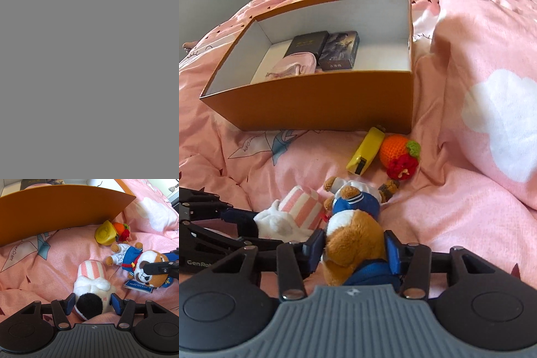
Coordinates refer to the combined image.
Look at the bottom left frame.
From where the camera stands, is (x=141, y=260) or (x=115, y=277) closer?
(x=141, y=260)

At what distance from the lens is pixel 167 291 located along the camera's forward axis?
149 mm

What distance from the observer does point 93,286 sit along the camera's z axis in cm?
14.6

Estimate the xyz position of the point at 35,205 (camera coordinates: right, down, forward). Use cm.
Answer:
(-8.0, -9.2, 11.5)

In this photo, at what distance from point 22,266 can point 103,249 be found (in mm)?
176

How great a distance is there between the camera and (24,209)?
10.9cm

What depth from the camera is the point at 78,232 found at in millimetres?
223

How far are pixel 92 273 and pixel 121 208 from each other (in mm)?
172

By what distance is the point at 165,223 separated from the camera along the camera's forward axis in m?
0.226

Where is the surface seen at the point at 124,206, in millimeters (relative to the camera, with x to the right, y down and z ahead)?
(81, -148, 202)

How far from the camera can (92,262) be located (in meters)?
0.183

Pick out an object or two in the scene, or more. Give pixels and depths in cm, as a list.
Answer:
- blue sailor suit (130,255): 17.6 cm
- yellow round case (105,234): 21.3 cm

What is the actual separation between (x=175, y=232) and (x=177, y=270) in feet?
0.884

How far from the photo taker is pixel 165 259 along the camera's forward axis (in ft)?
0.450

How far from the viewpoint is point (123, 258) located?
0.608 feet

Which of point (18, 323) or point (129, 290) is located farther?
point (129, 290)

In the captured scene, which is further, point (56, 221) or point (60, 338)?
point (56, 221)

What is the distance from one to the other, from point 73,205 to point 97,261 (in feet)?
0.366
